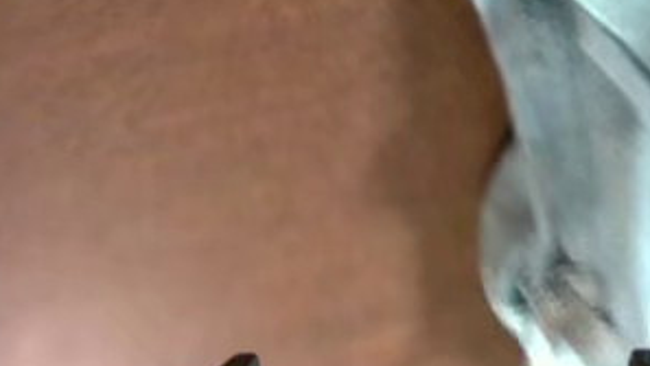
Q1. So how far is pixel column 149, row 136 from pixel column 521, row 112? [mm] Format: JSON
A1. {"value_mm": 111}

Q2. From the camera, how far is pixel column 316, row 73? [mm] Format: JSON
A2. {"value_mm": 218}

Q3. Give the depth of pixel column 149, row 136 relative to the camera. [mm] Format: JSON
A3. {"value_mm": 222}

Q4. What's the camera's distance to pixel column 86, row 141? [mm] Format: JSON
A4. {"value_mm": 221}

